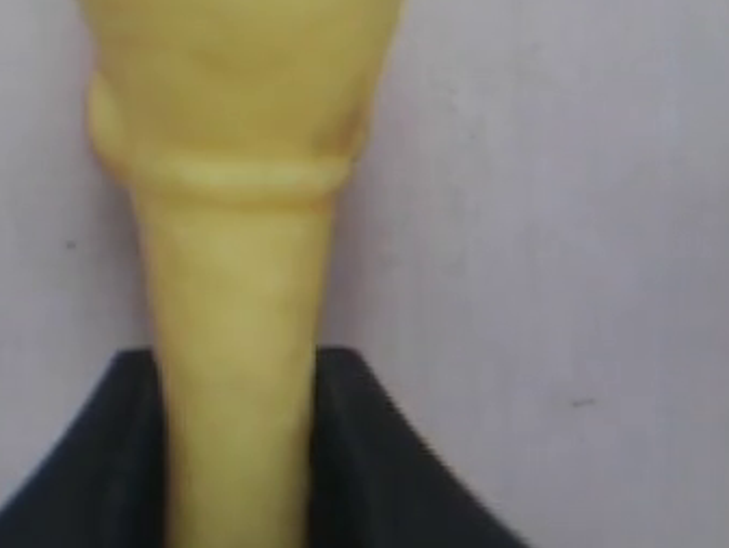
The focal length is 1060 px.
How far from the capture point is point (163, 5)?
0.292 ft

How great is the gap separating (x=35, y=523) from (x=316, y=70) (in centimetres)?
4.4

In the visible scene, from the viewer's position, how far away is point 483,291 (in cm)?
15.7

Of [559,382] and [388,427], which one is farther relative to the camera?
[559,382]

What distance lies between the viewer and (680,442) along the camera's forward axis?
16.7 cm

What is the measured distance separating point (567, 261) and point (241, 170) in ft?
0.241

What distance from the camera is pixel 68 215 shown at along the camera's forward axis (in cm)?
14.5

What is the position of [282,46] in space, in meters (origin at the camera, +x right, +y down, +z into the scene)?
(-0.007, -0.020, 0.091)

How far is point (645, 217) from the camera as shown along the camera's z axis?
0.161 metres

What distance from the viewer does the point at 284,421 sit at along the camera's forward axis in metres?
0.106

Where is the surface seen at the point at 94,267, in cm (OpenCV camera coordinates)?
(-3.8, -0.1, 14.7)

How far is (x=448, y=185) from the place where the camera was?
154 millimetres

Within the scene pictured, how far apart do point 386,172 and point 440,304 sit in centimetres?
2.0

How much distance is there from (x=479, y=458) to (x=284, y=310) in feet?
0.214

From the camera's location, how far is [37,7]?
0.140 m

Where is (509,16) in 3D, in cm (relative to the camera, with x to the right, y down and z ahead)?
(2.1, -3.7, 15.3)

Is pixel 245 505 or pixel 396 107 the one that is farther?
pixel 396 107

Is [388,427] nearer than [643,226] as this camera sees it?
Yes

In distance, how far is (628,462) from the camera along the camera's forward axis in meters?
0.166

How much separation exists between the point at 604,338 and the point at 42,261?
0.081 metres
